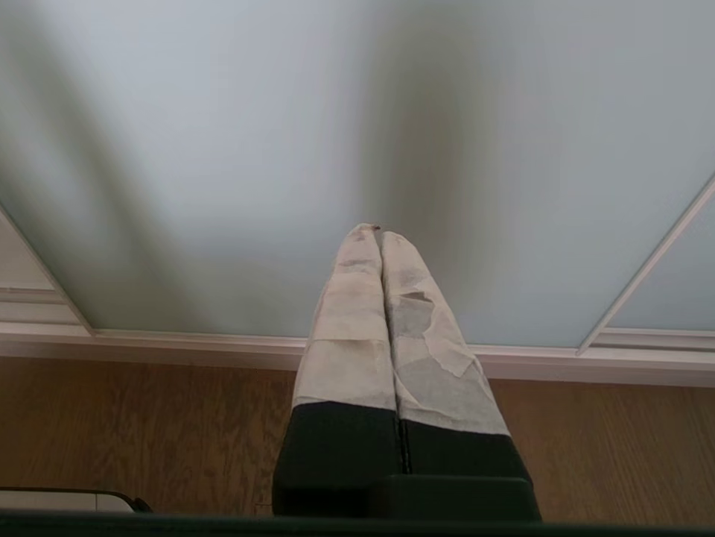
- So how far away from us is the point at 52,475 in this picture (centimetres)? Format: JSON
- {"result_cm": 74}
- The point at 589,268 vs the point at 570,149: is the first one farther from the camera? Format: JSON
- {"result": true}
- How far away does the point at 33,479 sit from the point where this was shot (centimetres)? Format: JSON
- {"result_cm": 73}
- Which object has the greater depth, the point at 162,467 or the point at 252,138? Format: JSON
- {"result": "point at 162,467"}
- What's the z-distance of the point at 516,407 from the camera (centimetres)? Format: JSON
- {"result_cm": 87}
